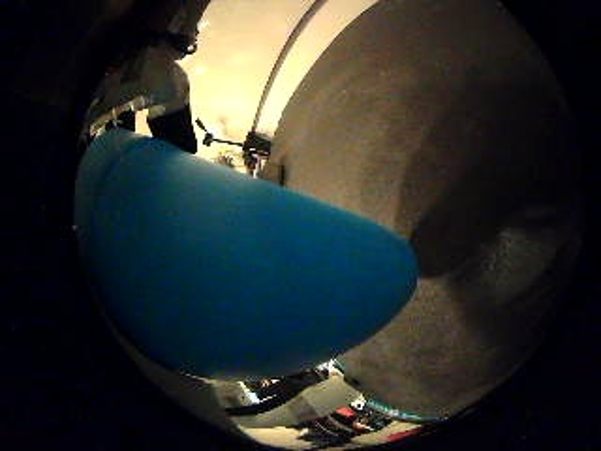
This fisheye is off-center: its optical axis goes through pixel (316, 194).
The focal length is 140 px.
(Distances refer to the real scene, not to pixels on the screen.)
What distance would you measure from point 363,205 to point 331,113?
0.675 feet

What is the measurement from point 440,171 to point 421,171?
17 millimetres

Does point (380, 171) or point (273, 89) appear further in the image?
point (273, 89)

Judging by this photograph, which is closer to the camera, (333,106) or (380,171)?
(380,171)

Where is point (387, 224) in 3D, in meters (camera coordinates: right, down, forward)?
(0.059, 0.032, 0.128)

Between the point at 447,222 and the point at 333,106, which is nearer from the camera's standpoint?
the point at 447,222

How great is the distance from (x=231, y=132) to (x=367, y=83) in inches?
48.20

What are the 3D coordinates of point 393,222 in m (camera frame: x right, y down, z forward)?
(0.063, 0.029, 0.123)

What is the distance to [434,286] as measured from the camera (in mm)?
78

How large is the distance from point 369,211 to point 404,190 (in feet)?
0.151

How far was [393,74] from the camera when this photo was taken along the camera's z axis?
0.463 ft

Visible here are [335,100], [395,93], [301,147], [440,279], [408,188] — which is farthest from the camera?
[301,147]

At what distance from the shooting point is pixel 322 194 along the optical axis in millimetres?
236

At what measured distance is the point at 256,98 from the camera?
692 mm

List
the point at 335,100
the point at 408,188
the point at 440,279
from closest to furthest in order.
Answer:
1. the point at 440,279
2. the point at 408,188
3. the point at 335,100

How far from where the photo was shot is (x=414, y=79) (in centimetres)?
11.5

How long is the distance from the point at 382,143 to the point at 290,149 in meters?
0.367

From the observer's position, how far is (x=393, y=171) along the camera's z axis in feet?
0.434

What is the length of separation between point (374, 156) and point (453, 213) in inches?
4.01

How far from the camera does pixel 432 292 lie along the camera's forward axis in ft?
0.253

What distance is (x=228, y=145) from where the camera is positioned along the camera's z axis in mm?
1165

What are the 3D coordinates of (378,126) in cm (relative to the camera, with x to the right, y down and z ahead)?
(6.4, -8.0, 15.7)

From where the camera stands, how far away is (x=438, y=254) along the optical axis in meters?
0.083
